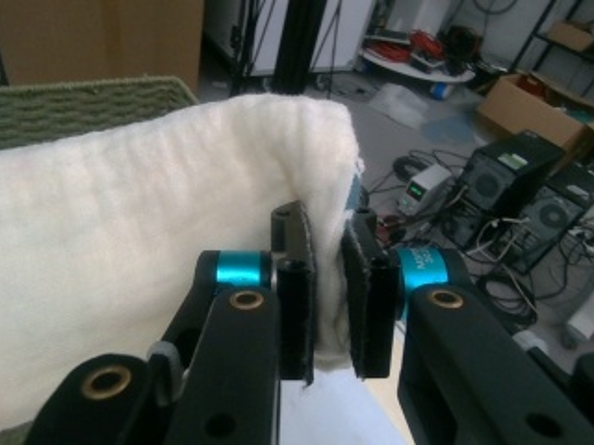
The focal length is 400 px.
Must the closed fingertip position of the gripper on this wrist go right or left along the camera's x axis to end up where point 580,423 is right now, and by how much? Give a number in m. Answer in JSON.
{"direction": "right", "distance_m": 0.029}

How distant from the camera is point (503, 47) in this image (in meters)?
2.774

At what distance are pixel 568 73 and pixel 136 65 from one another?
8.353 ft

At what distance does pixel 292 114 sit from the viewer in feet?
0.439

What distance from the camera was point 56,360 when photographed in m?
0.132

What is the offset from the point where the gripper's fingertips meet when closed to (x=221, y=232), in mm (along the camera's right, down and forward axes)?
(-31, -3, 36)

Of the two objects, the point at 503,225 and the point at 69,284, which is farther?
the point at 503,225

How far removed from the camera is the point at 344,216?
105 millimetres

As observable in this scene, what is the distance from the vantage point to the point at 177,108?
40.7 cm

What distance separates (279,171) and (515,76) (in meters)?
2.673

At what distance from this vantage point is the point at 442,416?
0.066 m

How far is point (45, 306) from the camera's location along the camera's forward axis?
13.6cm

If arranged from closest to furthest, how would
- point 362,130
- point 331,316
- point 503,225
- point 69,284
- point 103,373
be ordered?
point 103,373 → point 331,316 → point 69,284 → point 503,225 → point 362,130

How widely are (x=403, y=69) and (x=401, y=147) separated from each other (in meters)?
0.701

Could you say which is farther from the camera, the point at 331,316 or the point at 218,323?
the point at 331,316

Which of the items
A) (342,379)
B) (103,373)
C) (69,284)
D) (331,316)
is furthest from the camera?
(342,379)

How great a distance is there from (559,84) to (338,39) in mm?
1537

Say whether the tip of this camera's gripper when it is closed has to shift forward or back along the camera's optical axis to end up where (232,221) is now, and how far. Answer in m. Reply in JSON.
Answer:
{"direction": "forward", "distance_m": 0.035}

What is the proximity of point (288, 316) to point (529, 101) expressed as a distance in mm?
2472

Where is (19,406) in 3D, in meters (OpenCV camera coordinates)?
(-0.087, 0.058, 0.122)

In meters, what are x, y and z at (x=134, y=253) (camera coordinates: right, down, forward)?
(-0.062, 0.012, 0.150)

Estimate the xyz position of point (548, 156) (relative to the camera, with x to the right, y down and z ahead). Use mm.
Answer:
(888, -233, 1463)

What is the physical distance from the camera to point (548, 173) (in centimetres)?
149.9

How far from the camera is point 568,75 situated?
2573mm

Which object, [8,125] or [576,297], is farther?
[576,297]

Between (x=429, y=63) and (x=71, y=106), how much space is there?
2518mm

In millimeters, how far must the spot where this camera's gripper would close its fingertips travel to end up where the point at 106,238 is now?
84
